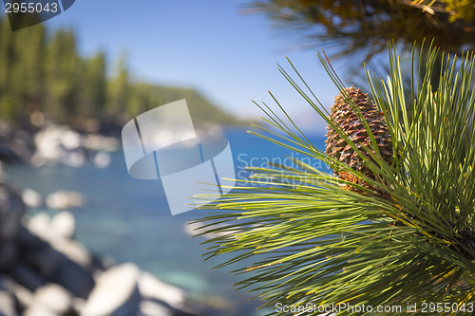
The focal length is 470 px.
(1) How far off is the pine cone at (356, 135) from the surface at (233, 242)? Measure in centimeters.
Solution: 22.2 centimeters
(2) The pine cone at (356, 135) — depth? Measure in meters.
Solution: Around 0.636 meters.
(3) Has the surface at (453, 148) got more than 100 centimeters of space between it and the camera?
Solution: No
